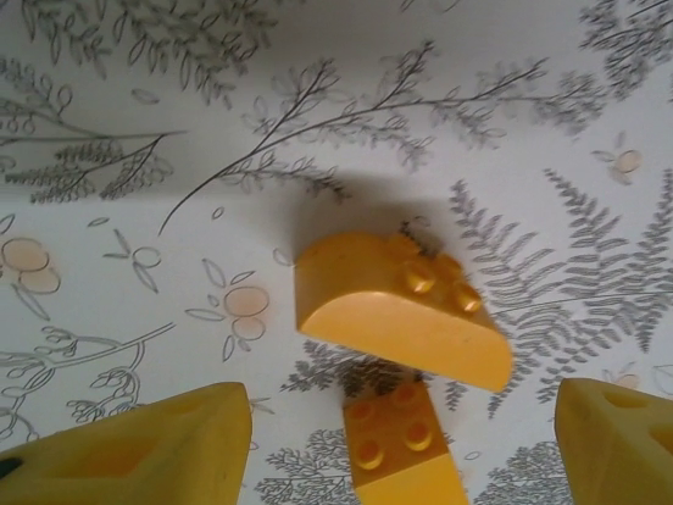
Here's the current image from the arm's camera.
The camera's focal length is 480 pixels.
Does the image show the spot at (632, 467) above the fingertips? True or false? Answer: false
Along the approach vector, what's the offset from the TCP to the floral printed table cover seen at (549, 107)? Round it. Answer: approx. 7cm
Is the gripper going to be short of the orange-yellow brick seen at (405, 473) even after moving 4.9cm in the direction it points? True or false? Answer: false
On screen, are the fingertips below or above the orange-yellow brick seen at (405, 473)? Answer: above
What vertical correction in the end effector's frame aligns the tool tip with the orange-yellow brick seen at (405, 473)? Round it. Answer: down by 6cm
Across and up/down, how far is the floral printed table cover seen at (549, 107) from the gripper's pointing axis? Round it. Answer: right by 4cm, up by 4cm
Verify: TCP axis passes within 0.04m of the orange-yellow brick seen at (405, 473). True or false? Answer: false
